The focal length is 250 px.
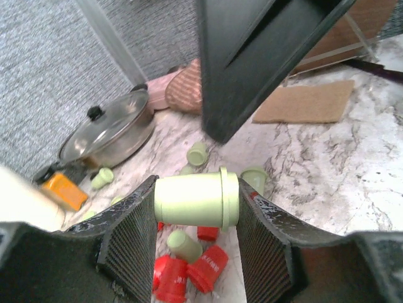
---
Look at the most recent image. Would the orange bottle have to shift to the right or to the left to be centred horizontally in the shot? right
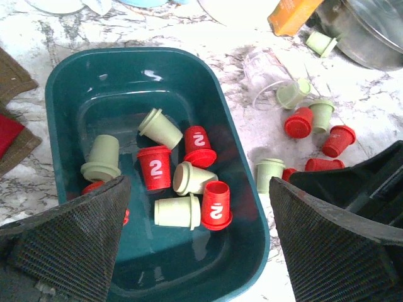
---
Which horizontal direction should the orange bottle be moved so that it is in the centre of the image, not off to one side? left
